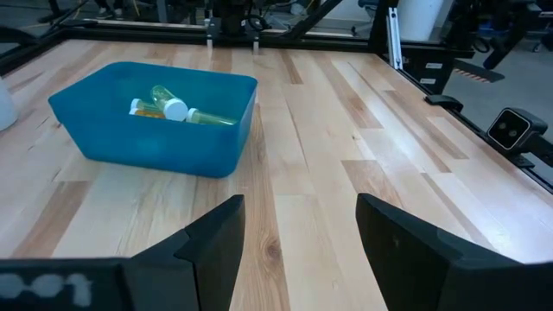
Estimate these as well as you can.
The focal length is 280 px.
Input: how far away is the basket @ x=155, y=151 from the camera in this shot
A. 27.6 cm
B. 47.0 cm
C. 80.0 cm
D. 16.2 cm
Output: A
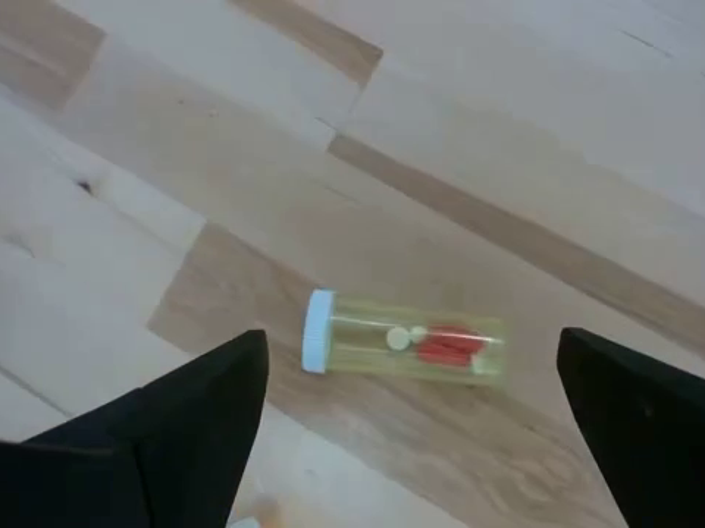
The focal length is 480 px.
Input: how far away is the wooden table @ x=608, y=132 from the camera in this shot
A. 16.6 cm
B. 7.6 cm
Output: A
